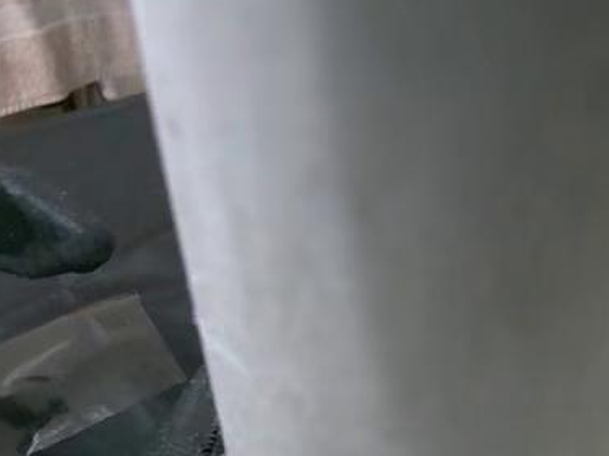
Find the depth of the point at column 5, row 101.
The z-distance from the camera to the point at column 5, row 101 is 0.771m.

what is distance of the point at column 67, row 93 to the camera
The camera sees the point at column 67, row 93 at a depth of 0.807m.

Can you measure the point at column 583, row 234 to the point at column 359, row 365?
Measured point to point, the point at column 583, row 234 and the point at column 359, row 365 are 0.018m apart.

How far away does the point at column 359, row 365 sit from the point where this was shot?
The camera sees the point at column 359, row 365 at a depth of 0.046m.

